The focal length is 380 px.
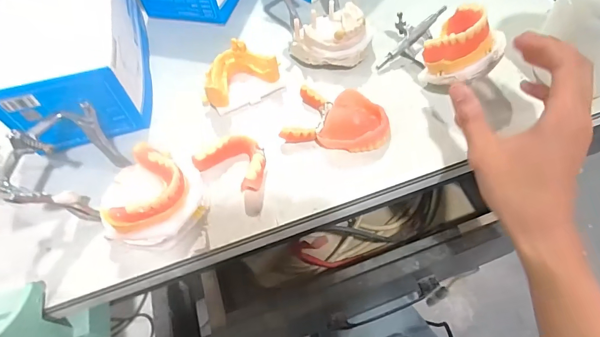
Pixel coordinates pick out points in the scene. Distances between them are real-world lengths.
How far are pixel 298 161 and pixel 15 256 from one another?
0.234 metres

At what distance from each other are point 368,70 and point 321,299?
26.6 cm

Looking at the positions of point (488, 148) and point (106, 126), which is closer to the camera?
point (488, 148)

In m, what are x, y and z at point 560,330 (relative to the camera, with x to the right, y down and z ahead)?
(0.190, 0.117, 0.271)

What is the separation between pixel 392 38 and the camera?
40.4 centimetres

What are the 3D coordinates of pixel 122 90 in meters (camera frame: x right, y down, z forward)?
(-0.147, -0.065, 0.325)

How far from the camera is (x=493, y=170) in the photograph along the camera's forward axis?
0.268m

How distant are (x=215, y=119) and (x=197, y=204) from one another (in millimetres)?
98

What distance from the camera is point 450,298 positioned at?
1.044m

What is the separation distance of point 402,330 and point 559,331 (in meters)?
0.258

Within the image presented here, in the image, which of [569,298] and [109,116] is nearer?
[569,298]

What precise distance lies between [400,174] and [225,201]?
149mm

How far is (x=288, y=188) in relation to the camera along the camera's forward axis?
0.326 meters

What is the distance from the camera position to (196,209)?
0.310 m

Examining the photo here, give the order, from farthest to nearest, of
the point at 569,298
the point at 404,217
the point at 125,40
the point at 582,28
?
the point at 404,217
the point at 125,40
the point at 582,28
the point at 569,298

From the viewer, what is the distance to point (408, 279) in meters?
0.433

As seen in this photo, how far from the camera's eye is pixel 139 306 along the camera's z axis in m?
0.471

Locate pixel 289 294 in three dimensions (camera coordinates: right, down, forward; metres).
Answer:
(-0.011, 0.146, 0.451)

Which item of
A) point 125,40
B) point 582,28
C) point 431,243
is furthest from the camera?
point 431,243

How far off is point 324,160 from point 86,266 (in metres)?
0.204

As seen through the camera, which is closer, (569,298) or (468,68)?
(569,298)

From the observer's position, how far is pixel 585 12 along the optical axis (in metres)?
0.286

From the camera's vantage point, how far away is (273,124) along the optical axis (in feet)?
1.189
